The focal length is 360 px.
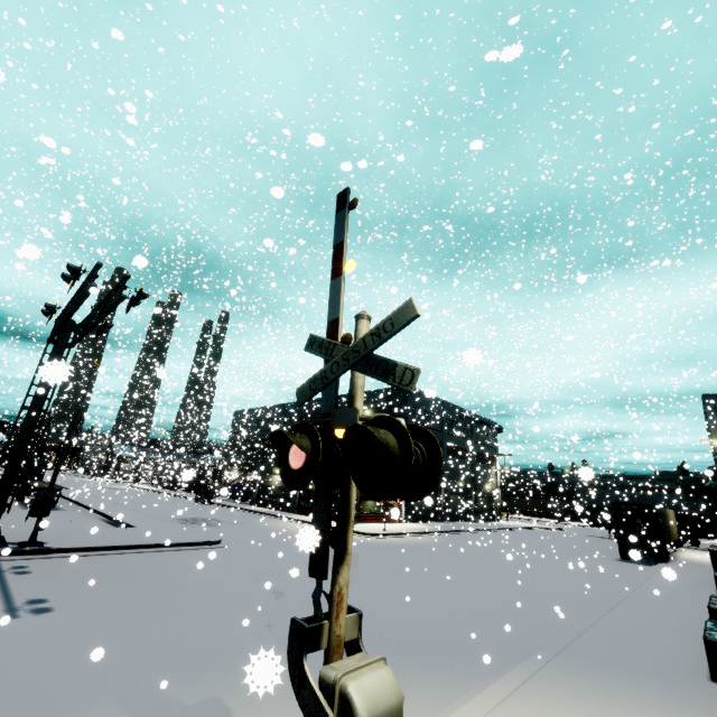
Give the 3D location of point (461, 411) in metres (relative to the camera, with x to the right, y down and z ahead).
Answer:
(14.60, 7.58, 51.06)

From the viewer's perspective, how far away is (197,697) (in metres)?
5.86

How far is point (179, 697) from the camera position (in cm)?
582

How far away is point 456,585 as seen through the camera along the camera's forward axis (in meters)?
14.6

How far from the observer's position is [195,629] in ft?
27.6

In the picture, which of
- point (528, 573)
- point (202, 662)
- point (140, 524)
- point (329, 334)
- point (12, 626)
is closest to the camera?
point (329, 334)

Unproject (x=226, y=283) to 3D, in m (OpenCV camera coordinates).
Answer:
(-4.78, -2.71, 13.02)

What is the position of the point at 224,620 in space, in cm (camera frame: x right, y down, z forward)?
(-340, 664, 909)

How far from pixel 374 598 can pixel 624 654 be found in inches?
267

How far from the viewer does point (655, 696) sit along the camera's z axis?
664cm

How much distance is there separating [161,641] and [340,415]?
25.3 feet

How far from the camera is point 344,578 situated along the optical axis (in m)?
3.44

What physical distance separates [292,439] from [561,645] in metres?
9.42

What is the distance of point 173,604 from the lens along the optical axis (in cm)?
985

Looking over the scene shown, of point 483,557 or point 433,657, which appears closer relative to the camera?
point 433,657

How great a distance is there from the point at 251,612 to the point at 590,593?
1436 cm

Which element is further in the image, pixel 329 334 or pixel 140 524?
pixel 140 524

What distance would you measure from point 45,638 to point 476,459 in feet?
168

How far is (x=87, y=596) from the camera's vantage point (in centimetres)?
988

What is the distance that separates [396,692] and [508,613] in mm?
11193

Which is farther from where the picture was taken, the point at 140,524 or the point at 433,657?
the point at 140,524

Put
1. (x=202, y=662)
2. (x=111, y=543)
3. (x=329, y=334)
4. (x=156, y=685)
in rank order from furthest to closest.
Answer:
(x=111, y=543) → (x=202, y=662) → (x=156, y=685) → (x=329, y=334)

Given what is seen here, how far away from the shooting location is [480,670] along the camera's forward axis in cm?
762
